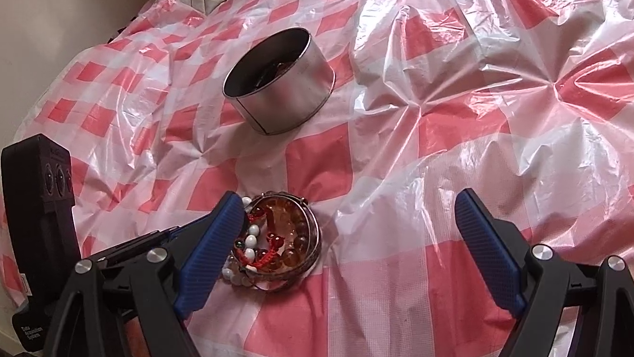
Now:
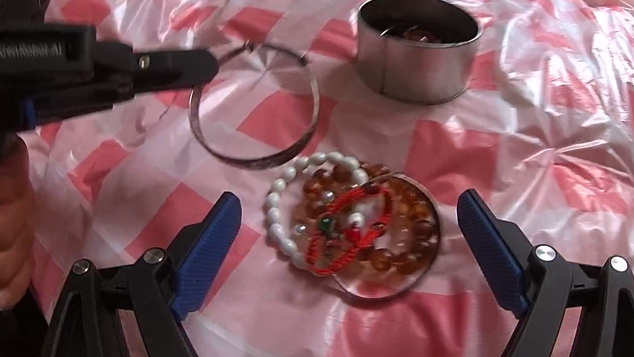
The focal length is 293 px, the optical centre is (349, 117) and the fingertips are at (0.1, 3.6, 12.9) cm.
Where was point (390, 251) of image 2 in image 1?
[280, 253]
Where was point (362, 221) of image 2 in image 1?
[255, 238]
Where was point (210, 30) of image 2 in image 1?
[159, 144]
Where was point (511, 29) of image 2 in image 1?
[368, 6]
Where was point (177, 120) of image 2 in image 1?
[154, 220]
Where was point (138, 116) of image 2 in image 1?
[134, 229]
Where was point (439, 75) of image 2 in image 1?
[296, 96]
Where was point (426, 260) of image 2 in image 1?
[305, 251]
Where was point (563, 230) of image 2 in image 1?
[413, 184]
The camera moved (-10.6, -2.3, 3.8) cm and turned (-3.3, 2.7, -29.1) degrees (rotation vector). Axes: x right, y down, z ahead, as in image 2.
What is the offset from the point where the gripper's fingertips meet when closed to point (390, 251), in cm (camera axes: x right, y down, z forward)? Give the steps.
In image 1: (280, 253)
Lens distortion: too large to triangulate
Estimated depth: about 12.9 cm
Right of the camera: about 2.0 cm
Down from the camera: about 6.5 cm
From the fingertips = (right, down, depth) - fingertips = (2.0, 6.5, 12.9) - (0.1, 3.6, 12.9) = (1.9, 2.9, 0.0) cm
Between the fingers? no
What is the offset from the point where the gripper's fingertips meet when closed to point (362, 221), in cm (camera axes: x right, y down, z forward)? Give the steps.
In image 1: (255, 238)
Lens distortion: too large to triangulate
Estimated depth: about 13.7 cm
Right of the camera: about 0.7 cm
Down from the camera: about 5.1 cm
From the fingertips = (right, down, depth) - fingertips = (0.7, 5.1, 13.7) - (0.1, 3.6, 12.9) = (0.6, 1.5, 0.8) cm
Between the fingers? maybe
